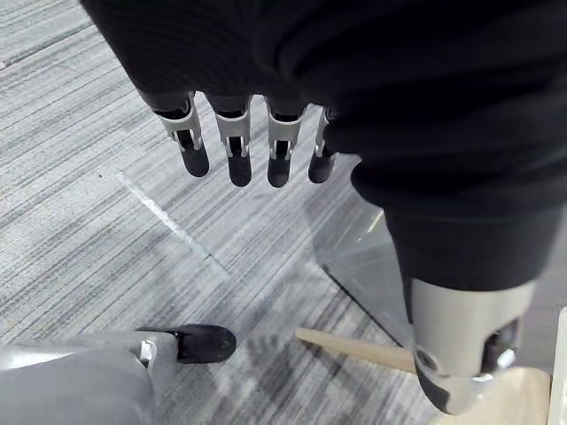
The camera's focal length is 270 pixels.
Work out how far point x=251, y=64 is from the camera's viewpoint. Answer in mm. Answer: 59 mm.
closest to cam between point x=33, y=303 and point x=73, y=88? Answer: Point x=33, y=303.
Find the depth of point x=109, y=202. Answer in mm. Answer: 552 mm.
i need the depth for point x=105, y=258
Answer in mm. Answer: 520 mm.
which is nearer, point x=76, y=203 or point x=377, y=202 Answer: Point x=377, y=202.
